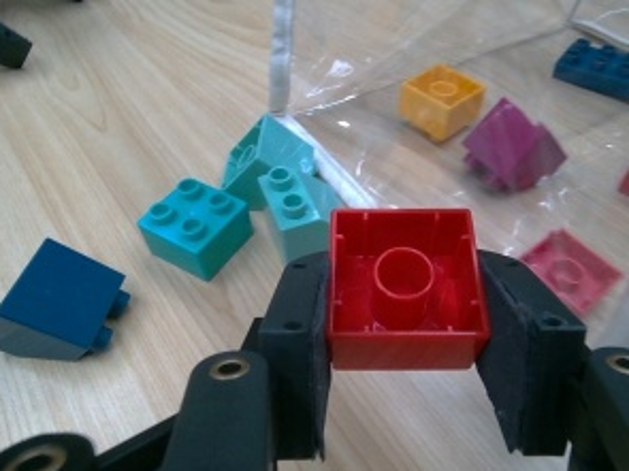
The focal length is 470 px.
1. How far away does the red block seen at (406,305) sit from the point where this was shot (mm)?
Maybe 93 mm.
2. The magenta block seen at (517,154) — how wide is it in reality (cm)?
Around 3.6 cm, I'd say.
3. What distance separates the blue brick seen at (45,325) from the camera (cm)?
Close to 14.9 cm.
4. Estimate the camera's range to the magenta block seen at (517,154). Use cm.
Close to 21.1 cm.
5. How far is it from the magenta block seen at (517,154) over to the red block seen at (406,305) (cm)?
It comes to 14.5 cm.
